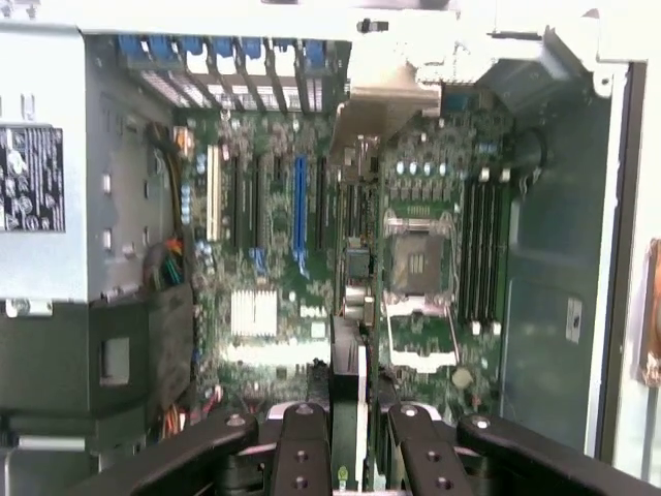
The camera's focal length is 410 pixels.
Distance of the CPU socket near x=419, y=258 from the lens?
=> About 15.7 in.
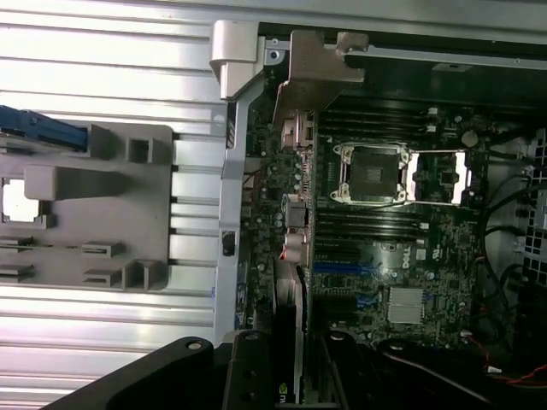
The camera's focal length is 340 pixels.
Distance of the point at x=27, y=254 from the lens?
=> About 16.4 in.
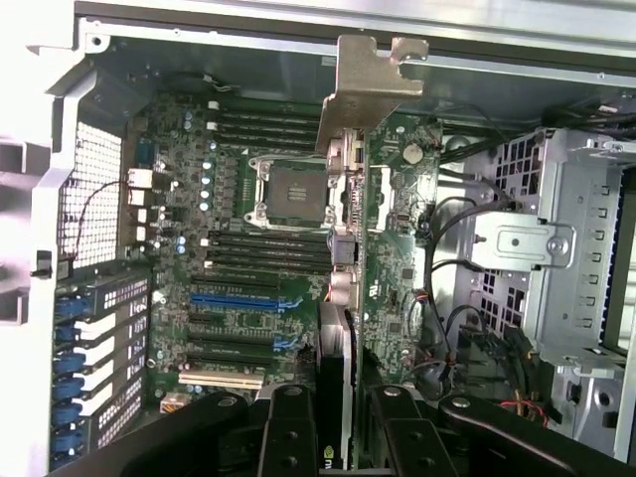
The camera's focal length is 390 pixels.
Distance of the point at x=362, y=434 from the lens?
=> About 4.7 in.
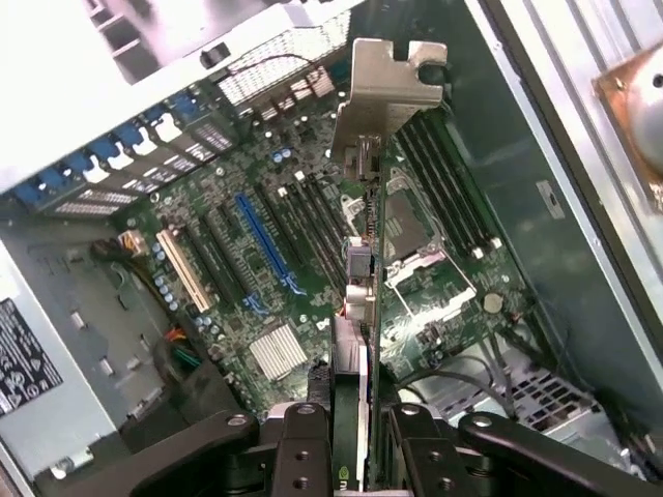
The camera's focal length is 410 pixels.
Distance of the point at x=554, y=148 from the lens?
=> About 9.9 in.
